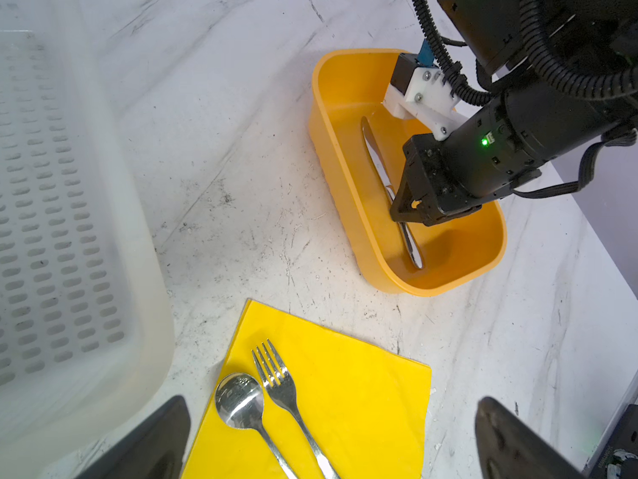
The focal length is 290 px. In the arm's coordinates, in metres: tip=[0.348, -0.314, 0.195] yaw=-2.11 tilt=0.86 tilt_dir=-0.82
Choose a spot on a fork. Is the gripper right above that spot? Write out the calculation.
Fork: pixel (279, 384)
Where the gripper would land: (272, 384)
Error right in the picture ~ 0.006 m
Error up in the picture ~ 0.000 m
Picture right, in the arm's axes = (cos(yaw), sin(yaw)) = (cos(-2.11), sin(-2.11)) = (-0.513, -0.858)
Picture up, in the arm's axes = (-sin(yaw), cos(yaw)) = (0.858, -0.513)
Move = error right * picture right + error up * picture up = 0.006 * (-0.513, -0.858) + 0.000 * (0.858, -0.513) = (-0.003, -0.005) m
Goal = tip + move = (0.348, -0.314) + (-0.003, -0.005) = (0.345, -0.319) m
Distance to move = sqrt((-0.003)**2 + (-0.005)**2) = 0.006 m
Lined up (within 0.02 m)? 0.006 < 0.02, so yes
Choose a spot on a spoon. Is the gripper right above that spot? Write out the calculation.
Spoon: pixel (239, 395)
Where the gripper would land: (272, 384)
Error right in the picture ~ -0.027 m
Error up in the picture ~ -0.006 m
Picture right, in the arm's axes = (cos(yaw), sin(yaw)) = (cos(-2.11), sin(-2.11)) = (-0.513, -0.858)
Picture up, in the arm's axes = (-sin(yaw), cos(yaw)) = (0.858, -0.513)
Move = error right * picture right + error up * picture up = -0.027 * (-0.513, -0.858) + (-0.006) * (0.858, -0.513) = (0.009, 0.026) m
Goal = tip + move = (0.348, -0.314) + (0.009, 0.026) = (0.357, -0.288) m
Distance to move = sqrt(0.009**2 + 0.026**2) = 0.028 m
Lined up (within 0.02 m)? 0.028 >= 0.02, so no
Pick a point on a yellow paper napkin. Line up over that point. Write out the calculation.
Yellow paper napkin: pixel (363, 389)
Where the gripper would land: (272, 384)
Error right in the picture ~ 0.086 m
Error up in the picture ~ -0.007 m
Picture right, in the arm's axes = (cos(yaw), sin(yaw)) = (cos(-2.11), sin(-2.11)) = (-0.513, -0.858)
Picture up, in the arm's axes = (-sin(yaw), cos(yaw)) = (0.858, -0.513)
Move = error right * picture right + error up * picture up = 0.086 * (-0.513, -0.858) + (-0.007) * (0.858, -0.513) = (-0.050, -0.070) m
Goal = tip + move = (0.348, -0.314) + (-0.050, -0.070) = (0.298, -0.384) m
Distance to move = sqrt((-0.050)**2 + (-0.070)**2) = 0.086 m
Lined up before moving (within 0.02 m)? 0.086 >= 0.02, so no
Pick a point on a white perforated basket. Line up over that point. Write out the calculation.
White perforated basket: pixel (56, 326)
Where the gripper would land: (272, 384)
Error right in the picture ~ -0.157 m
Error up in the picture ~ 0.040 m
Picture right, in the arm's axes = (cos(yaw), sin(yaw)) = (cos(-2.11), sin(-2.11)) = (-0.513, -0.858)
Picture up, in the arm's axes = (-sin(yaw), cos(yaw)) = (0.858, -0.513)
Move = error right * picture right + error up * picture up = -0.157 * (-0.513, -0.858) + 0.040 * (0.858, -0.513) = (0.115, 0.114) m
Goal = tip + move = (0.348, -0.314) + (0.115, 0.114) = (0.463, -0.200) m
Distance to move = sqrt(0.115**2 + 0.114**2) = 0.162 m
Lined up before moving (within 0.02 m)? 0.162 >= 0.02, so no
